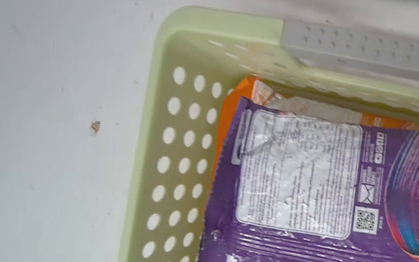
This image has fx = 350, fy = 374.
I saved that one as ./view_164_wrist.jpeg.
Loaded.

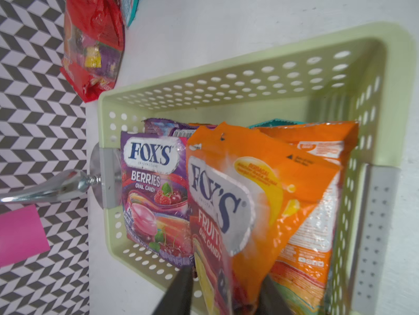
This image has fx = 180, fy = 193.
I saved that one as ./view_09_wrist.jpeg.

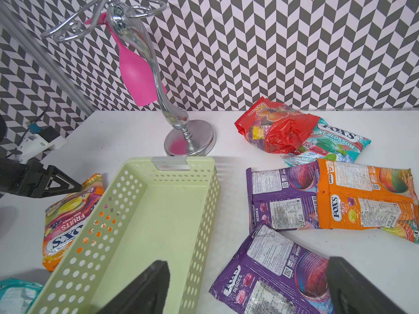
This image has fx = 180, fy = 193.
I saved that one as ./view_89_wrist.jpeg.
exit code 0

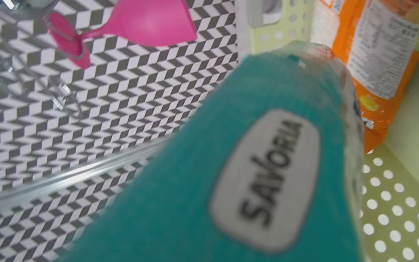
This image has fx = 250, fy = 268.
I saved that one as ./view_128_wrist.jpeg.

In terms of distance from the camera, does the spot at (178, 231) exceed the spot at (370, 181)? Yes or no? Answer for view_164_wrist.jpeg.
Yes
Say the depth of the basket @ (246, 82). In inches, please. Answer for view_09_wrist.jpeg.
Looks like 6 inches.
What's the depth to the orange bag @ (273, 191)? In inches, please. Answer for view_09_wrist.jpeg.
Maybe 3 inches.
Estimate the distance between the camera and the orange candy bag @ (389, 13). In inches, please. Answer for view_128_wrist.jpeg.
It's roughly 6 inches from the lens.
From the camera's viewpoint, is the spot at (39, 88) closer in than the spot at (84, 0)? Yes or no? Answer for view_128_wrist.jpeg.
No
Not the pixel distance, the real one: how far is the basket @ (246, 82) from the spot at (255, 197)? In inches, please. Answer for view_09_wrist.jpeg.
My estimate is 4 inches.
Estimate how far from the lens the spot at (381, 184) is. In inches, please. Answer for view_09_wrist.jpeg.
Roughly 3 inches from the viewpoint.
